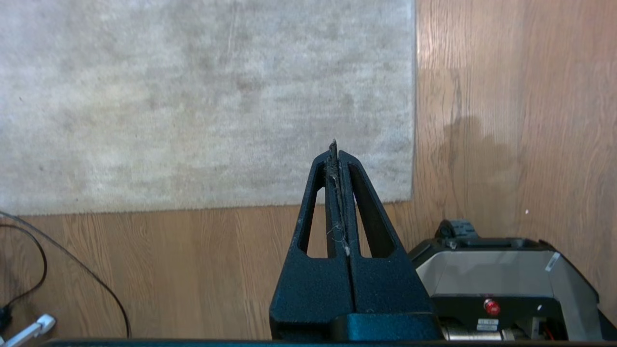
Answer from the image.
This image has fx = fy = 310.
Comparing the point at column 186, row 295 with the point at column 311, row 84, the nearer to the camera is the point at column 311, row 84.
The 3D distance between the point at column 85, row 53 and the point at column 311, row 84 comes to 24.2 inches.
Of the pair the point at column 530, row 322 and the point at column 85, row 53, the one farther out is the point at column 85, row 53.
The z-distance from the camera to the point at column 197, row 180 is 34.5 inches.
